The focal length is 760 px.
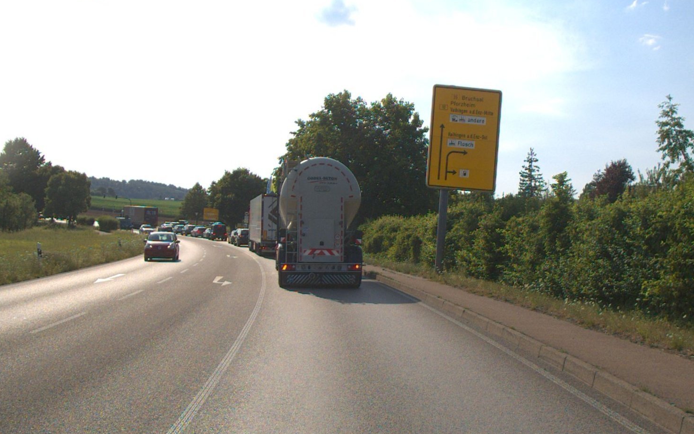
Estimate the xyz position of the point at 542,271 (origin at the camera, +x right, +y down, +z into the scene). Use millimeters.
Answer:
(4739, 1247, 18329)

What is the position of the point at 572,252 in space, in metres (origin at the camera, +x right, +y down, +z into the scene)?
(5.14, 0.76, 17.27)

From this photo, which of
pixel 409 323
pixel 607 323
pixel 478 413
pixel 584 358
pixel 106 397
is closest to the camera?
pixel 478 413

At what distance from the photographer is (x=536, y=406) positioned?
22.9ft

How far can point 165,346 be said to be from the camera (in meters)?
10.6

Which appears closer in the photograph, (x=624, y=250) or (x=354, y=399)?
(x=354, y=399)

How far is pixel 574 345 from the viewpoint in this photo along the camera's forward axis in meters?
10.1

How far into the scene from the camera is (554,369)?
908cm

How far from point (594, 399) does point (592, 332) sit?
4587mm

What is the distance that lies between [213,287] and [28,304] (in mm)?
7134

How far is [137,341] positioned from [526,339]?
561 centimetres

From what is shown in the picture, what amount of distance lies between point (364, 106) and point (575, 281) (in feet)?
159

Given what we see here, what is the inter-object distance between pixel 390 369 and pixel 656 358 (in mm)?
3174

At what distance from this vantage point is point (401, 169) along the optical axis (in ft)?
190

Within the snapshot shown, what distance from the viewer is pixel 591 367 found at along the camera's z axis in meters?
8.29

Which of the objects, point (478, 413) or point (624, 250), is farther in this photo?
point (624, 250)

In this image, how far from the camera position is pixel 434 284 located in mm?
23108

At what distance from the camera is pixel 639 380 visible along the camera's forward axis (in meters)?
7.50

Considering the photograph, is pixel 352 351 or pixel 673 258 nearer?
pixel 352 351

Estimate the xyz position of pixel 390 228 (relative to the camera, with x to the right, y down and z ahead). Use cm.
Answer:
(244, 59, 4263)

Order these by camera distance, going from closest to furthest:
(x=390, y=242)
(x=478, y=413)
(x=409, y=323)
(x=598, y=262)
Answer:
(x=478, y=413), (x=409, y=323), (x=598, y=262), (x=390, y=242)

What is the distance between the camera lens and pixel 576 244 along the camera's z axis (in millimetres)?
16910

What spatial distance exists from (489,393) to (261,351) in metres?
3.72
